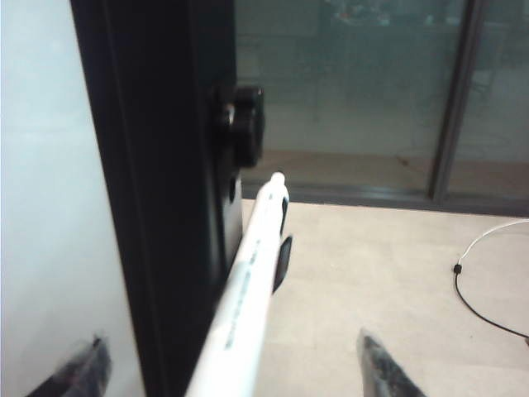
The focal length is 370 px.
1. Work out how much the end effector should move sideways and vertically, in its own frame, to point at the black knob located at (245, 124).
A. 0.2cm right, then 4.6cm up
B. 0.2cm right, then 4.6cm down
A
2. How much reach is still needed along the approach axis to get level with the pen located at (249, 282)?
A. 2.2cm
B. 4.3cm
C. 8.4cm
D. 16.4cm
A
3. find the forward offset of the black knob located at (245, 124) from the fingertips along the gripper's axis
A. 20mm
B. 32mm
B
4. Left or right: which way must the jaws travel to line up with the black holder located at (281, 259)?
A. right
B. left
A
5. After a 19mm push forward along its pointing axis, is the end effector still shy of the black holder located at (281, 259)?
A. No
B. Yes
B
